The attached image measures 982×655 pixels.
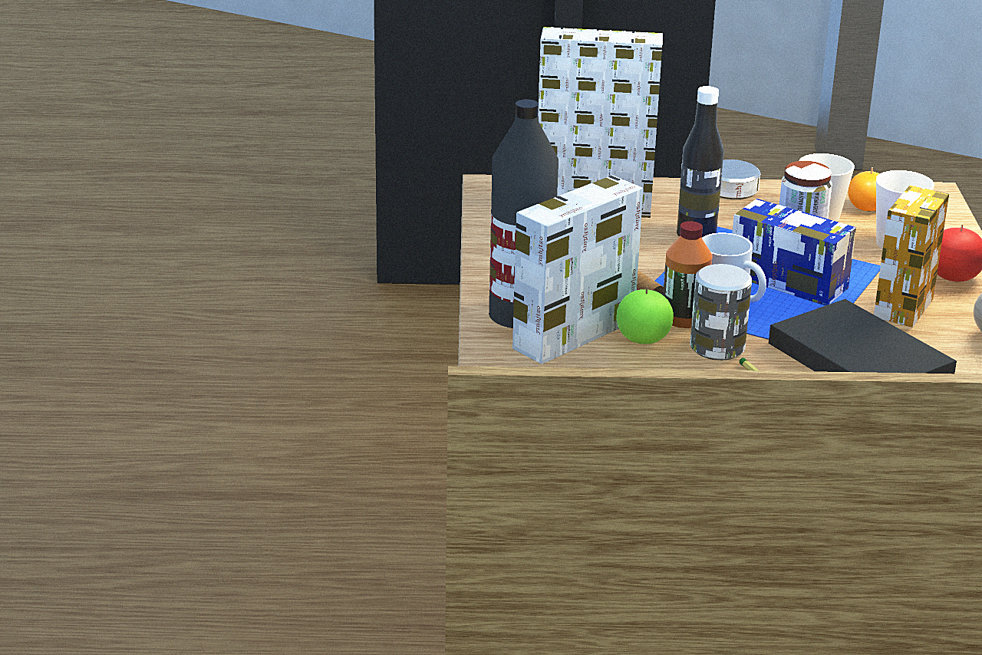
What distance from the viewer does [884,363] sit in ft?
7.798

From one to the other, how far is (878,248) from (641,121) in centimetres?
40.2

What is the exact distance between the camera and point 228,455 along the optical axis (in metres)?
3.658

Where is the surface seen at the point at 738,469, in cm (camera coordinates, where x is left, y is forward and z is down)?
(-29.0, 214.6, 16.7)

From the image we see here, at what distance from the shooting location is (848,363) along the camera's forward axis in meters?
2.373

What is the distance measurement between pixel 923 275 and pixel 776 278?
210mm

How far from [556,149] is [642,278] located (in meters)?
0.304

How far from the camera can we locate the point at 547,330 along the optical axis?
2397 mm

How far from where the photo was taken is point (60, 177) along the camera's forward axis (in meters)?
4.816

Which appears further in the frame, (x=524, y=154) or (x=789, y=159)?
(x=789, y=159)

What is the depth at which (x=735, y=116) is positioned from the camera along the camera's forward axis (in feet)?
17.326

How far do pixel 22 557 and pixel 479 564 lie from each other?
55.74 inches

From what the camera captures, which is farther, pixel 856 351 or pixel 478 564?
pixel 856 351

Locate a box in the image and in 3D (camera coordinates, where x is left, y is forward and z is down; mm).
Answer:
(601, 105), at (-164, 2740, -332)

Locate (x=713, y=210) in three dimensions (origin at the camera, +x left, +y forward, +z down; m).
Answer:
(-0.331, 2.728, -0.174)

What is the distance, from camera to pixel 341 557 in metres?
3.362

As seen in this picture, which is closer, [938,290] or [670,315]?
[670,315]

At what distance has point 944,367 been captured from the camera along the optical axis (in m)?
2.377
